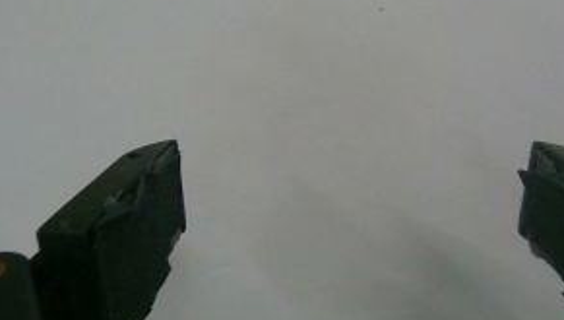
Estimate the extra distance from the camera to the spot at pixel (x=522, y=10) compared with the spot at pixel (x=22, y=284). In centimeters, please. Just about 10.1 centimetres.
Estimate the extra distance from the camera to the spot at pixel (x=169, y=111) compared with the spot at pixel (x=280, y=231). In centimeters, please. Just about 2.1 centimetres.
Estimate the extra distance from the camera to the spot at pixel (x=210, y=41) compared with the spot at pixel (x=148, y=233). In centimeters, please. Just about 8.3 centimetres.
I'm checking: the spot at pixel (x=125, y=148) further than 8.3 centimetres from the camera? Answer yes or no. yes
